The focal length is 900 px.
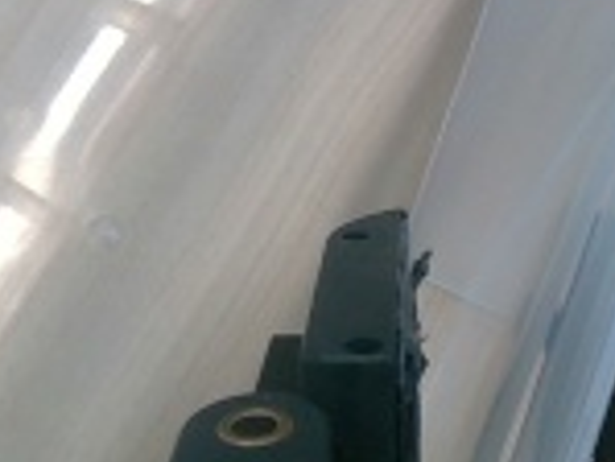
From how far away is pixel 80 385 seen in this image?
0.166 m

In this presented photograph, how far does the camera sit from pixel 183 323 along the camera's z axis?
6.76 inches

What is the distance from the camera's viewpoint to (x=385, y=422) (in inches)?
3.18

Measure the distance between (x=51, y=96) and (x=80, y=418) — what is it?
6.7cm

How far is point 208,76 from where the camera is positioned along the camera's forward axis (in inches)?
7.65

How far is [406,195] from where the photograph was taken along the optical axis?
0.185 m

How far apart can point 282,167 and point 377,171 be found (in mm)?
19

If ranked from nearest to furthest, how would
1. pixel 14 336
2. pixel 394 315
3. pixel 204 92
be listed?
1. pixel 394 315
2. pixel 14 336
3. pixel 204 92

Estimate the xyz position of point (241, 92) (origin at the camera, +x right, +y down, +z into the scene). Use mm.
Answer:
(-13, -28, 193)

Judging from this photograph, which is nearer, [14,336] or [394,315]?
[394,315]

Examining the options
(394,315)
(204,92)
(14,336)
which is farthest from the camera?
(204,92)

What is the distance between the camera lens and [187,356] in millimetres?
169

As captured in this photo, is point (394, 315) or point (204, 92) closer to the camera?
point (394, 315)

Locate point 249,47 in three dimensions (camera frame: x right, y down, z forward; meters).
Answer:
(-0.011, -0.039, 0.198)

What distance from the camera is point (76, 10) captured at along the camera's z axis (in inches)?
7.86

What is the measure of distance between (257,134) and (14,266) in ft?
0.175

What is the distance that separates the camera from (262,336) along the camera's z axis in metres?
0.171

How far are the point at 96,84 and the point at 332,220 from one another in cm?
5.6

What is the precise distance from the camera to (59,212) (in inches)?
7.09

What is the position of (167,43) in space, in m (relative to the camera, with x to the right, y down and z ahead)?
(-0.028, -0.039, 0.197)

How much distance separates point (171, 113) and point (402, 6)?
0.187 ft
